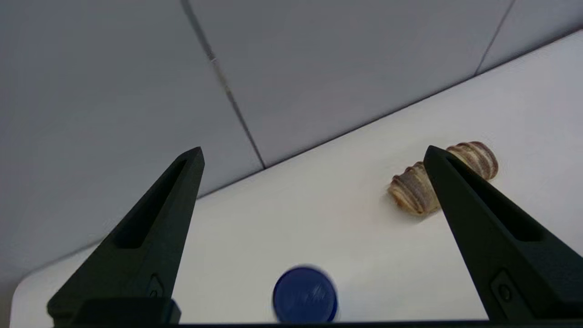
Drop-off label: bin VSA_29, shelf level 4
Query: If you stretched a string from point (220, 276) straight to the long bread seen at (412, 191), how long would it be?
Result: 288 mm
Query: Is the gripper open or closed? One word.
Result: Open
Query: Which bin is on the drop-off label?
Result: Bin VSA_29
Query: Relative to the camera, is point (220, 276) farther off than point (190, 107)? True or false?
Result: true
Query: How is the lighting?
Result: The lighting is rather dim, with the wall in soft shadow.
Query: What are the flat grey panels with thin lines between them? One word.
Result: Tiles
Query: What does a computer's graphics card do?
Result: It processes and produces the images shown on the screen.
